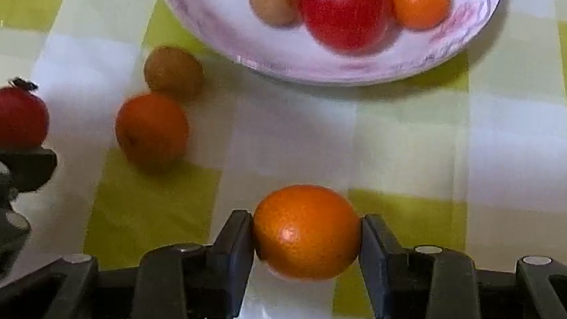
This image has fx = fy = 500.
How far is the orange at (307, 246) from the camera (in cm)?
14.2
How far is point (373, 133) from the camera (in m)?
0.237
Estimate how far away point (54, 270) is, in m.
0.083
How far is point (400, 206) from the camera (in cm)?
22.2
